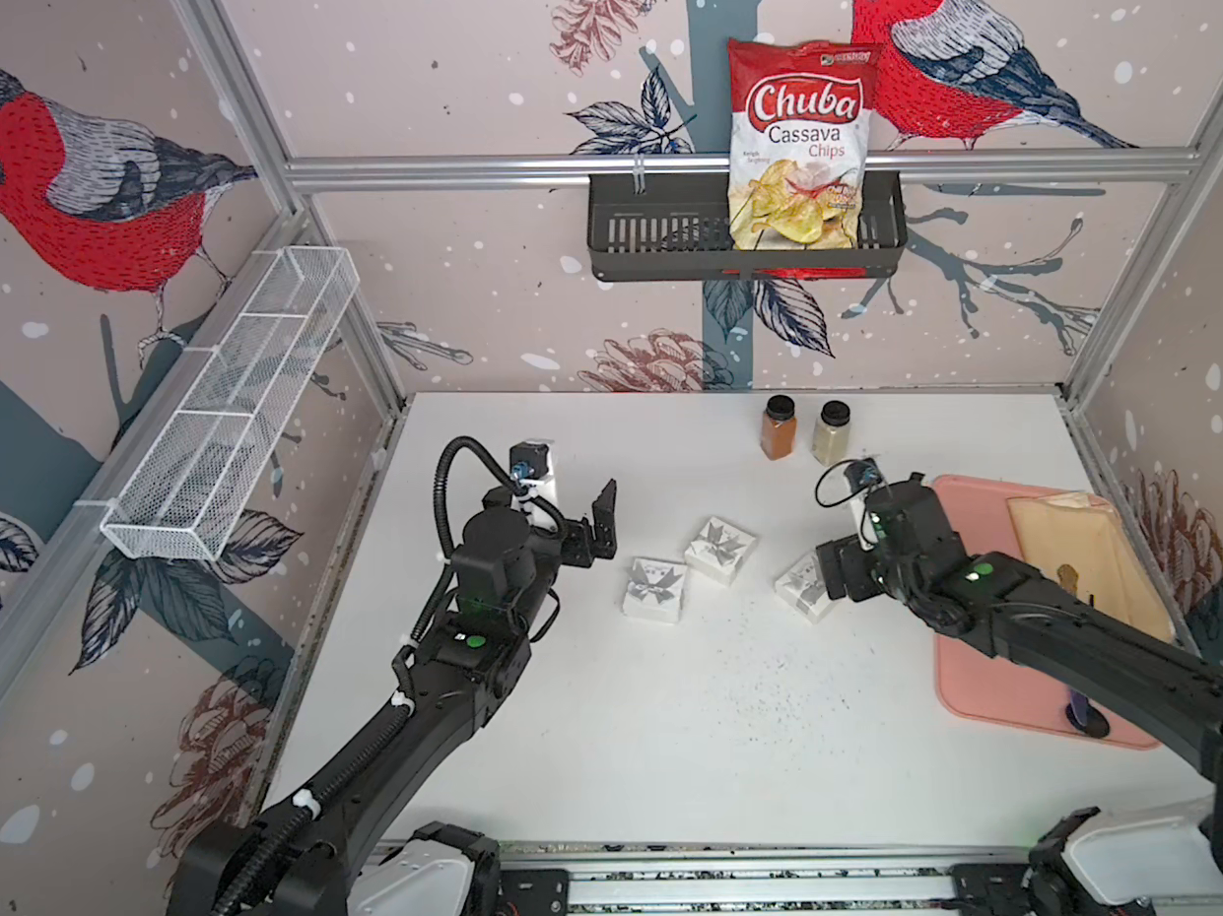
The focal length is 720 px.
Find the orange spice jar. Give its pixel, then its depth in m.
(778, 425), 1.078 m
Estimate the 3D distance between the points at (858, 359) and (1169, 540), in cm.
53.1
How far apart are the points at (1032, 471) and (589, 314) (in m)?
0.746
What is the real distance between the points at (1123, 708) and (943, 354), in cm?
80.5
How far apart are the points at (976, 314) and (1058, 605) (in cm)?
71.3
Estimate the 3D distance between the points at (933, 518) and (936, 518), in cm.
0.3
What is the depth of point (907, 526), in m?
0.652
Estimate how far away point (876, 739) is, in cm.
86.4
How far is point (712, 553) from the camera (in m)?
0.987
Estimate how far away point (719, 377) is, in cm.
125.3
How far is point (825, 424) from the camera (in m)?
1.072
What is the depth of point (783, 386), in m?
1.267
